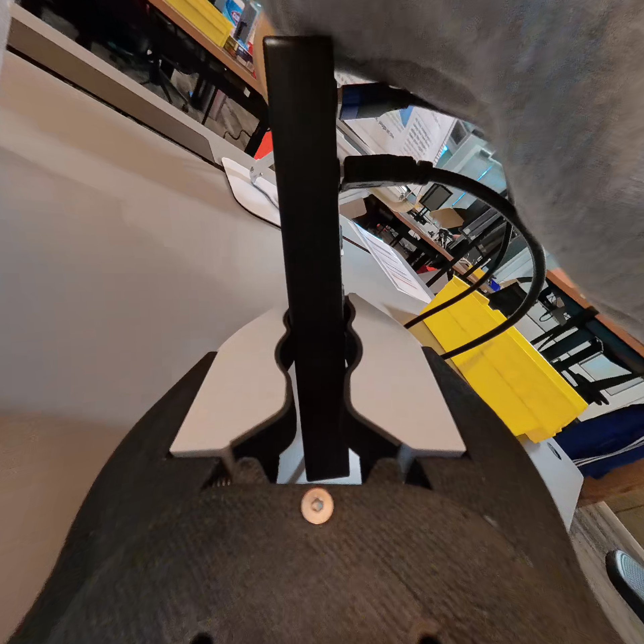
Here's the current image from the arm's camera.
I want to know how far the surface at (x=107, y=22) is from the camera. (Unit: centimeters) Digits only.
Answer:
137.6
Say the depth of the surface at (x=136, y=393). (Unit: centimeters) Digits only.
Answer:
13.9
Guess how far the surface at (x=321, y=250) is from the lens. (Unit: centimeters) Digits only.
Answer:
9.8
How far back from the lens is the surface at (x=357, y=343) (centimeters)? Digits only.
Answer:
9.8
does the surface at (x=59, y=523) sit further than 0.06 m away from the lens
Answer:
Yes
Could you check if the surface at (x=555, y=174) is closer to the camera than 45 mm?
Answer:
No
